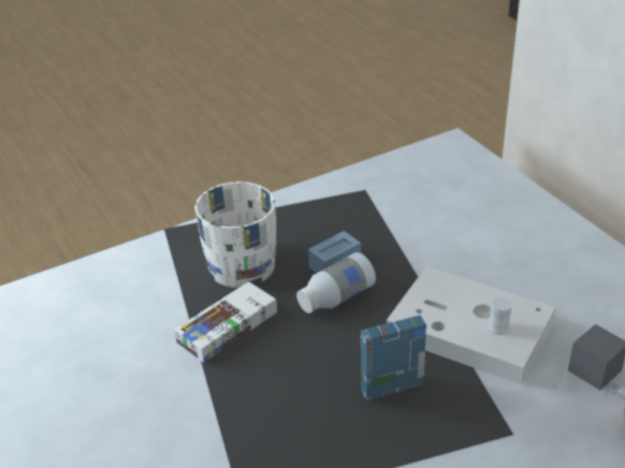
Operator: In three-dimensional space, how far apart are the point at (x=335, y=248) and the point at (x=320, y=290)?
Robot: 102 millimetres
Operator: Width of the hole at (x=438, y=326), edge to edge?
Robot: 17 millimetres
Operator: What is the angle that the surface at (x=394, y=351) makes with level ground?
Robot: 90 deg
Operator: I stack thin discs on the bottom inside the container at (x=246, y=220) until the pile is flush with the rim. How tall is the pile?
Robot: 97 millimetres
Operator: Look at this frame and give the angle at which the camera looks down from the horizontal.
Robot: 37 deg
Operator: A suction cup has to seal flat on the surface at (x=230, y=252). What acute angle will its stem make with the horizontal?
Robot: 3 deg
